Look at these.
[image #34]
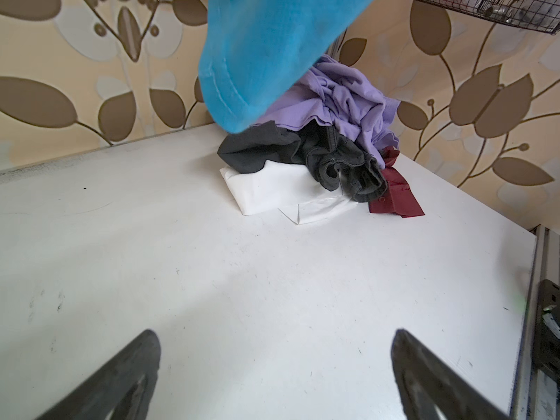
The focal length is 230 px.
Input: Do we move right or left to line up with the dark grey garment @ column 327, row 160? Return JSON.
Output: {"answer": "right"}
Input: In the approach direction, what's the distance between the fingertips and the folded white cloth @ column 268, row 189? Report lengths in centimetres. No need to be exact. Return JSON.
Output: {"answer_cm": 32}
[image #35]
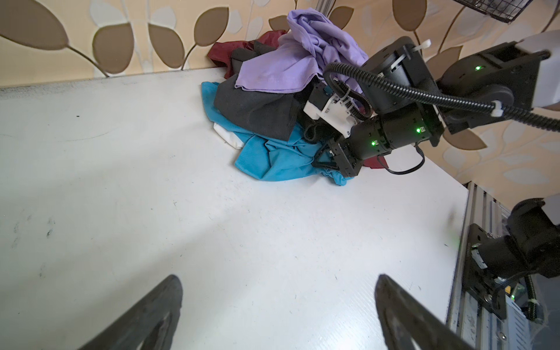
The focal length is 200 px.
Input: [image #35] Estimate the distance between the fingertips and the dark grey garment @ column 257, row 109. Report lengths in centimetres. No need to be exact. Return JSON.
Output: {"answer_cm": 32}
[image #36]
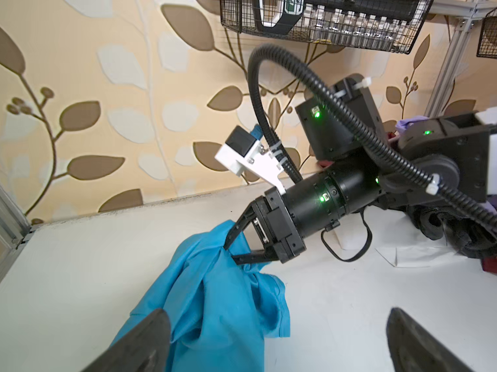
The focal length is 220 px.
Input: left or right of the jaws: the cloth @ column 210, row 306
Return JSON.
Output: {"answer": "left"}
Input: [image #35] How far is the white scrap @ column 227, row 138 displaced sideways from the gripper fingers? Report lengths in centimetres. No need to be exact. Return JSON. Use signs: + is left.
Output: {"left_cm": 10}
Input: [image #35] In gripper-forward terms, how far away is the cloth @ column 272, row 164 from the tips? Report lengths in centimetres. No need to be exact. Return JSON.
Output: {"answer_cm": 28}
